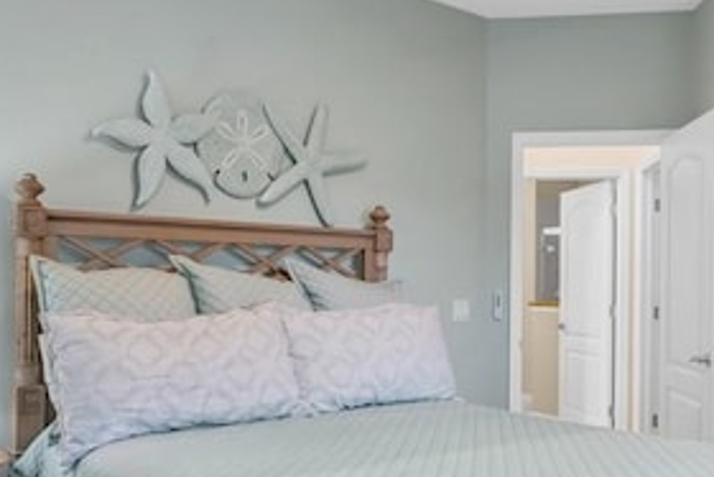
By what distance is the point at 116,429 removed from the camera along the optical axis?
2066 millimetres

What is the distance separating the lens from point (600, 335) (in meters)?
5.75

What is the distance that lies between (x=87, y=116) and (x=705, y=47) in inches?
114

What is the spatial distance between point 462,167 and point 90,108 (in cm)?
195

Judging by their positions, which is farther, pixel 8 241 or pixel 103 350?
pixel 8 241

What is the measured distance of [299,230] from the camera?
3.28m

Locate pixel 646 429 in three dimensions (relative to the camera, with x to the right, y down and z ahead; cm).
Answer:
(189, 126, 485)

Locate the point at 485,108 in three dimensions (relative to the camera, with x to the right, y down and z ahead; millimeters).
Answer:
(691, -681, 4155)

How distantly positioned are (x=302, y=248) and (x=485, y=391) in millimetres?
1379

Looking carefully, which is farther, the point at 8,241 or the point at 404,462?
the point at 8,241

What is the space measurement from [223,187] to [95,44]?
0.71 meters

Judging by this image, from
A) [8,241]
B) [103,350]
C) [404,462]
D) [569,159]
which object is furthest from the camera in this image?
[569,159]

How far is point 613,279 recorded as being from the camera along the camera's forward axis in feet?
18.5

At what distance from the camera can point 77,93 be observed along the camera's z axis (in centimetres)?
284

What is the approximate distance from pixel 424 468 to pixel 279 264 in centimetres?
158

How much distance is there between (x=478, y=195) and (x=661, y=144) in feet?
3.10

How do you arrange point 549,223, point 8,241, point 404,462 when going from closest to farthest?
1. point 404,462
2. point 8,241
3. point 549,223

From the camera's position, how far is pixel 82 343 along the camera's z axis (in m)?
2.14

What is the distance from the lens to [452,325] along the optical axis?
12.9 ft

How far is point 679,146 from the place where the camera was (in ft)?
12.0

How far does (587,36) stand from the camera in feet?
13.4

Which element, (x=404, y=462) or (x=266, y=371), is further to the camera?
(x=266, y=371)

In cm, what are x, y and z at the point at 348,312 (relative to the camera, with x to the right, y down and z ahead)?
(-3, 28, 275)
